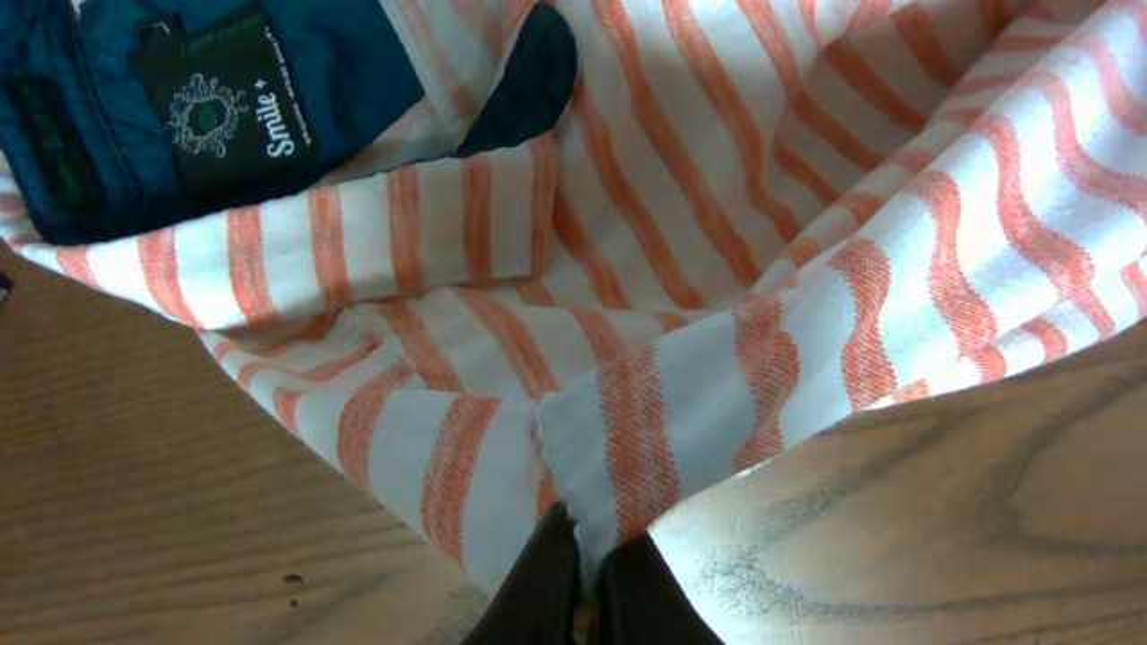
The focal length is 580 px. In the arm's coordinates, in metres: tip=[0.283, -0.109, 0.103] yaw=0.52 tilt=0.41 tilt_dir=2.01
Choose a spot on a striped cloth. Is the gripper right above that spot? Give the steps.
Striped cloth: at (925, 267)
Spot straight below the gripper: (564, 404)
Offset right in the image ~ 0.094 m
Offset up in the image ~ 0.046 m
Image right, in the arm's axes = (cos(yaw), sin(yaw)) = (cos(0.52), sin(0.52)) = (0.868, 0.497)
Image up, in the arm's axes = (-sin(yaw), cos(yaw)) = (-0.497, 0.868)
Move = offset right * image right + offset up * image up = 0.094 * (0.868, 0.497) + 0.046 * (-0.497, 0.868) = (0.059, 0.087) m
Goal = tip + move = (0.283, -0.109) + (0.059, 0.087) = (0.342, -0.022) m
Distance to move = sqrt(0.059**2 + 0.087**2) = 0.105 m
Lined up (within 0.02 m)? 0.105 >= 0.02, so no
